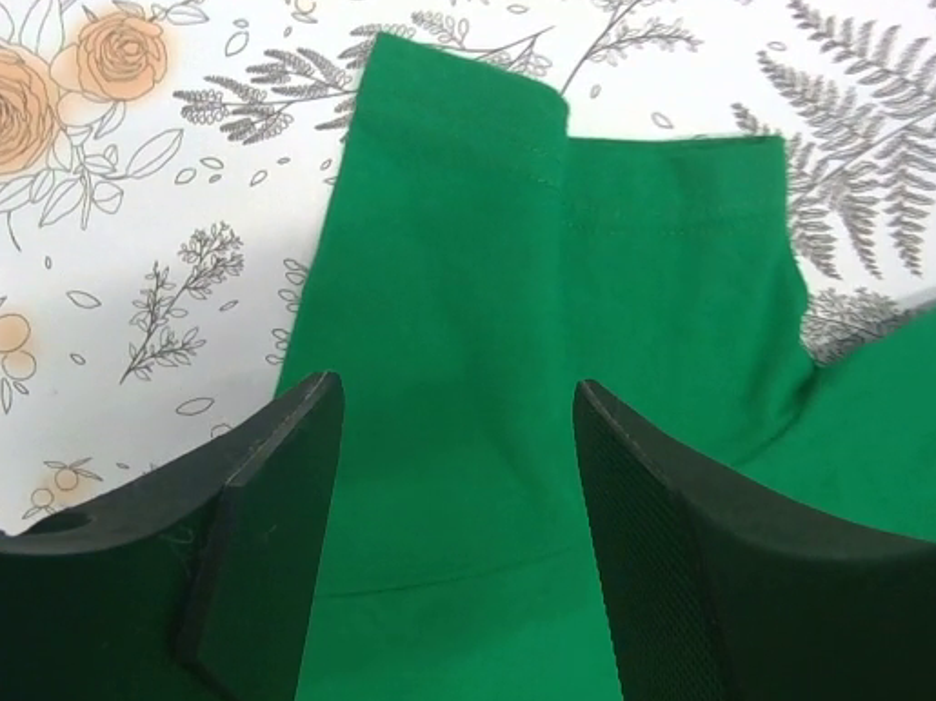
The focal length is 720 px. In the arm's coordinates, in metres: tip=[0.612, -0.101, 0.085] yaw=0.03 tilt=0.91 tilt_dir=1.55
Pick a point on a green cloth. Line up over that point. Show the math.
Green cloth: at (502, 262)
Going straight down, the gripper lands at: (443, 375)
Error right in the image ≈ 0.017 m
Error up in the image ≈ 0.033 m
Image right, in the arm's axes = (cos(yaw), sin(yaw)) = (cos(0.03), sin(0.03)) = (1.000, 0.030)
Image up, in the arm's axes = (-sin(yaw), cos(yaw)) = (-0.030, 1.000)
Move = error right * image right + error up * image up = 0.017 * (1.000, 0.030) + 0.033 * (-0.030, 1.000) = (0.016, 0.034) m
New position = tip + move = (0.612, -0.101) + (0.016, 0.034) = (0.628, -0.067) m
Length of the move = sqrt(0.016^2 + 0.034^2) = 0.038 m
Lined up before the move (within 0.02 m)? 0.038 >= 0.02, so no
